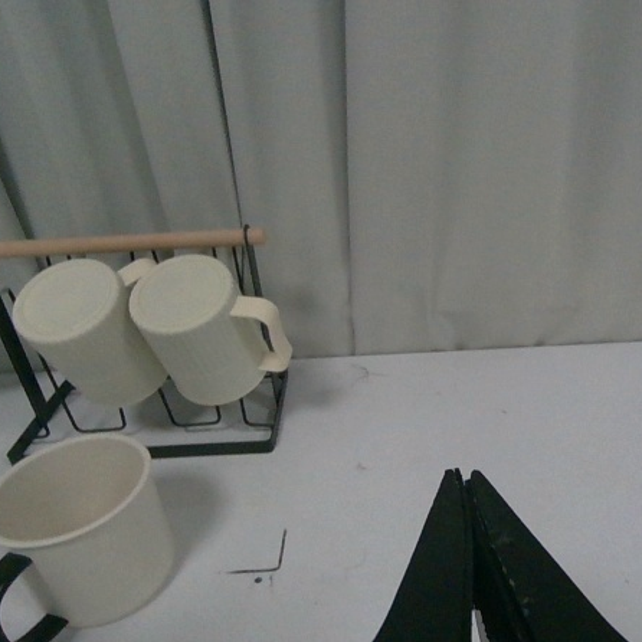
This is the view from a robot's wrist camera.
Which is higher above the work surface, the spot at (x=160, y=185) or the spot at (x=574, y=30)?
The spot at (x=574, y=30).
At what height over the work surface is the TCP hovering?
26 centimetres.
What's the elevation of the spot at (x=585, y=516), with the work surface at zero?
0 centimetres.
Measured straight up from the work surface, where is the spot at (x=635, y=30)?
31 centimetres.
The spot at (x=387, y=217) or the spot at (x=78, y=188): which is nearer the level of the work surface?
The spot at (x=387, y=217).
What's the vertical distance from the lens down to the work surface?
33 centimetres.
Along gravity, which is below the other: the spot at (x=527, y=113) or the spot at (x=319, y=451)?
The spot at (x=319, y=451).
